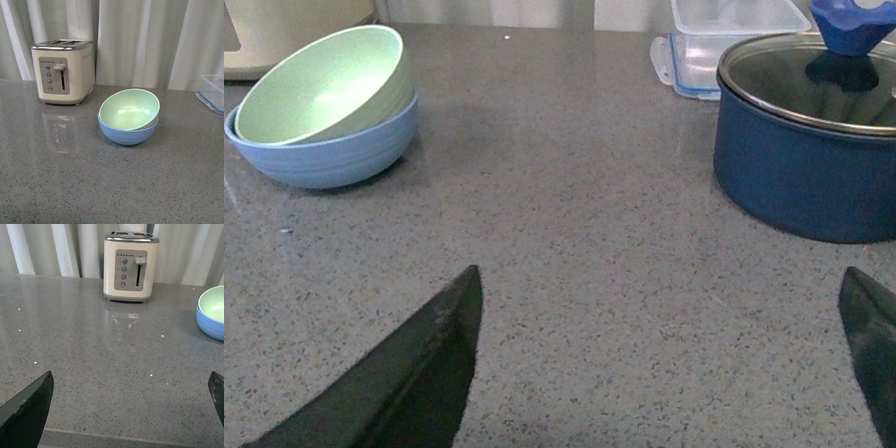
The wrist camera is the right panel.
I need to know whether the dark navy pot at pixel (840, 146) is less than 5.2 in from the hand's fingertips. Nope.
